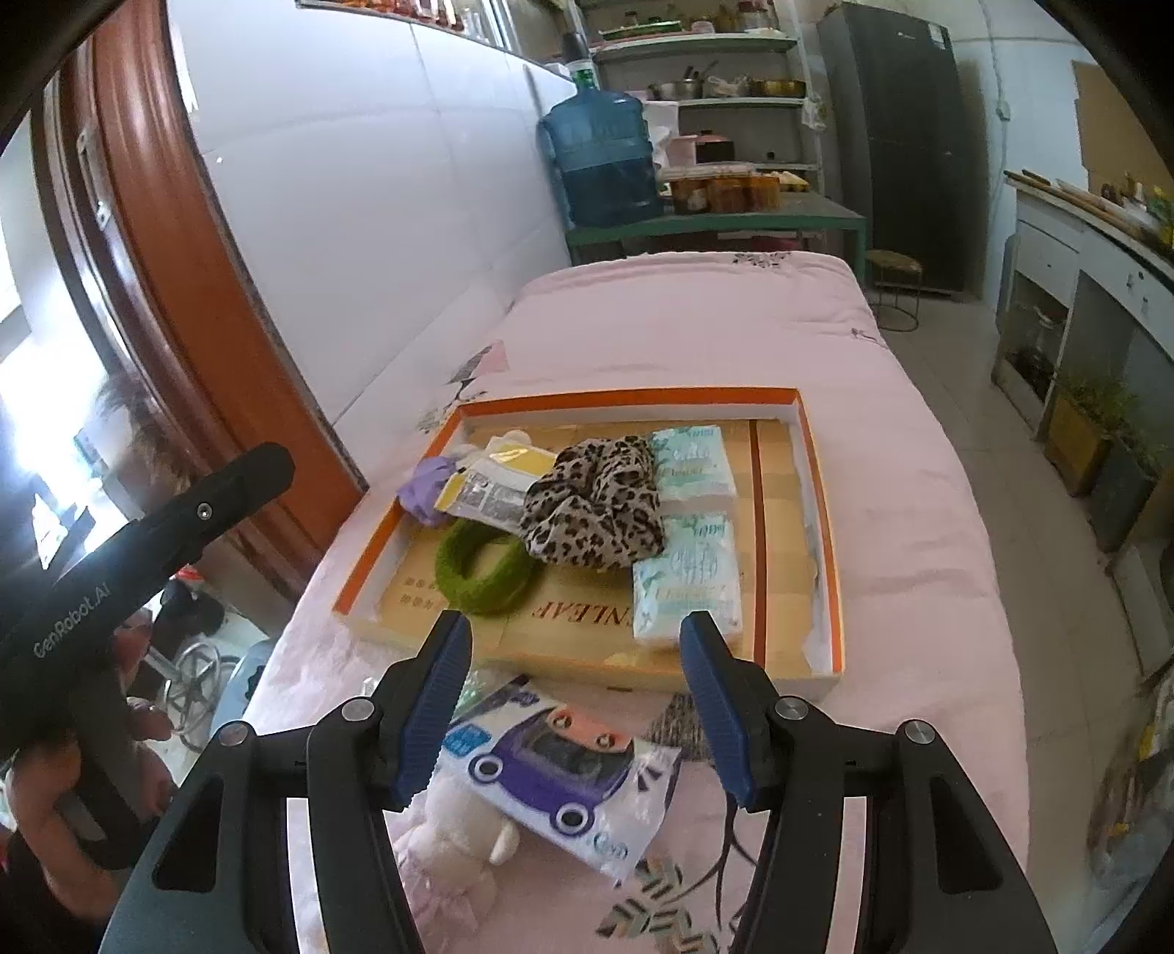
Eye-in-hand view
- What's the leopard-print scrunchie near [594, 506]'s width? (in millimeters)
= 78
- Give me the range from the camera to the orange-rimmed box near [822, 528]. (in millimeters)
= 235
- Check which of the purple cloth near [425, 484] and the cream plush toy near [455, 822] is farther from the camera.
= purple cloth
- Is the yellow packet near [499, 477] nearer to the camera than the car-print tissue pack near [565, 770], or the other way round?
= car-print tissue pack
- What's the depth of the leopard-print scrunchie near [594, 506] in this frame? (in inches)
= 9.6
